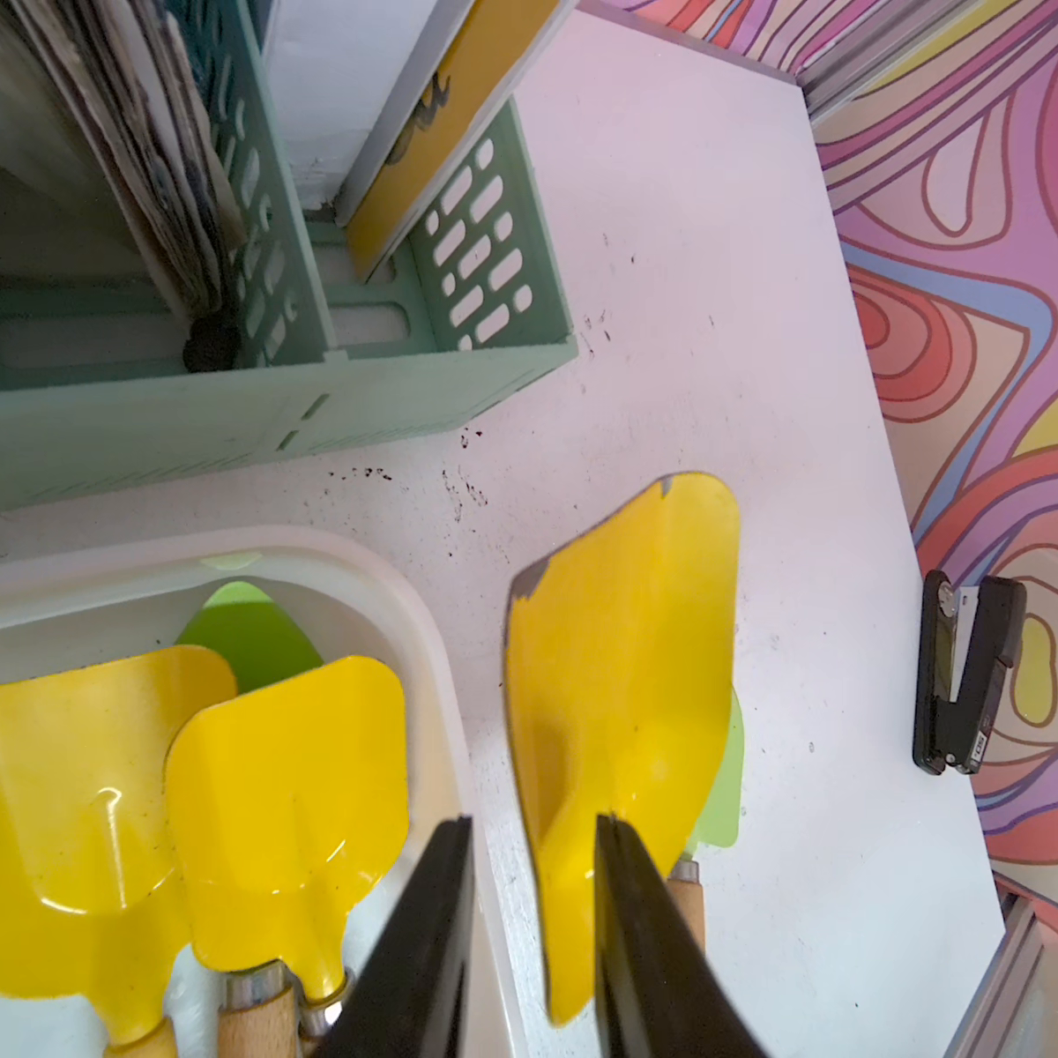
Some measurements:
the black stapler length estimate (cm): 13.6
